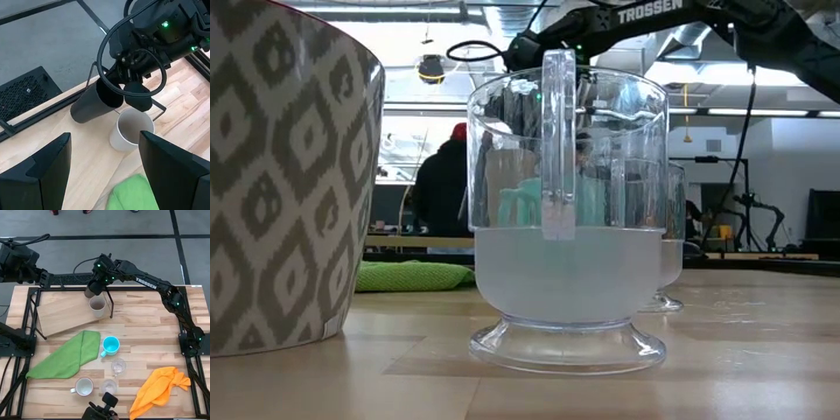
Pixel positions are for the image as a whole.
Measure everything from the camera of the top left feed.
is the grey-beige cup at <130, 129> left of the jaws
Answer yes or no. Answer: No.
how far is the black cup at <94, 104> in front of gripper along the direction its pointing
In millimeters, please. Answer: Around 284 millimeters forward.
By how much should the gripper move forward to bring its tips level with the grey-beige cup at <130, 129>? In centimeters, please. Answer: 33.6 centimeters more.
